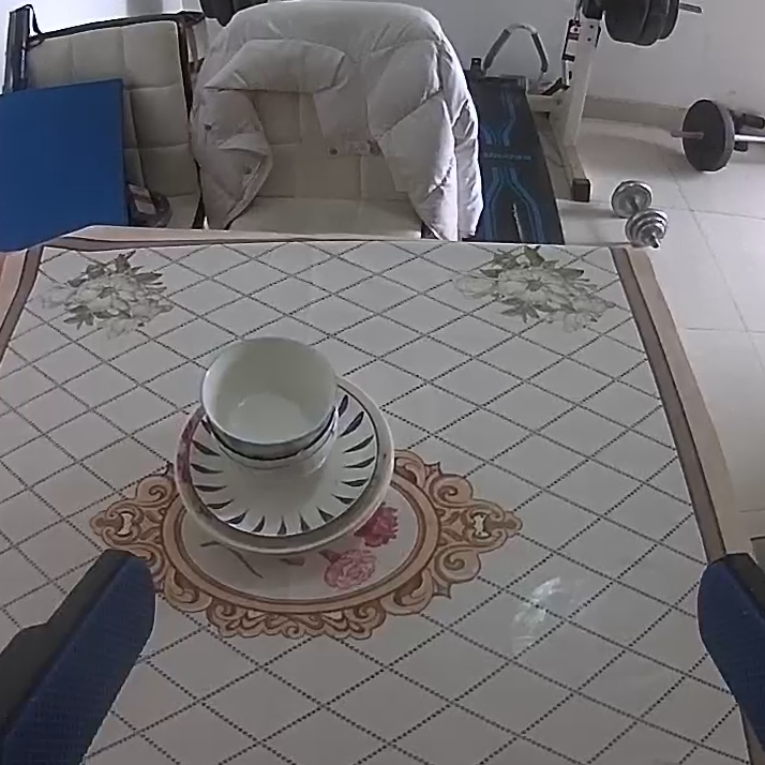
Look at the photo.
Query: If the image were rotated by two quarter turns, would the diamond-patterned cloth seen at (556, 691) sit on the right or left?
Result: left
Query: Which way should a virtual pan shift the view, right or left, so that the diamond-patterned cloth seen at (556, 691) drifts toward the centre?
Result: right
